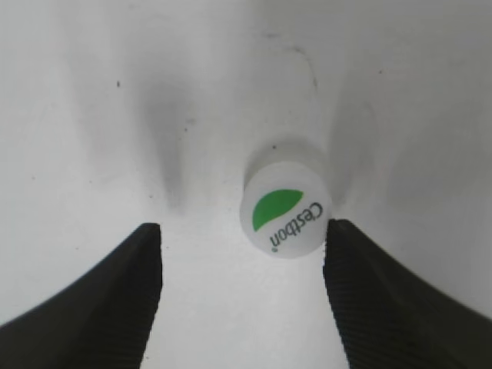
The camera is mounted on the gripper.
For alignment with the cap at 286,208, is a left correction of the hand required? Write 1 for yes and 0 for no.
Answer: 0
